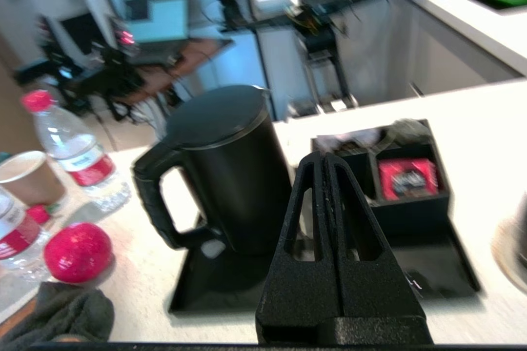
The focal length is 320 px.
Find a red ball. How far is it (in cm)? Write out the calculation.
Location: (77, 250)
Edge pixels: (59, 231), (97, 275)
Apparent span = √((97 − 59)² + (275 − 231)²) = 58 px
Actual span ≈ 7.6 cm
Distance = focal length × actual span ÷ apparent span = 320 × 7.6 ÷ 58 = 41.9 cm
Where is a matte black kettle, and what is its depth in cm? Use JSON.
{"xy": [220, 143], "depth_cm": 31.4}
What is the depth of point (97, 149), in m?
0.500
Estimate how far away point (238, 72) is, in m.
1.825
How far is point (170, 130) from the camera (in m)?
0.338
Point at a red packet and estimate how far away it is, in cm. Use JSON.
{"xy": [406, 173], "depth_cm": 40.9}
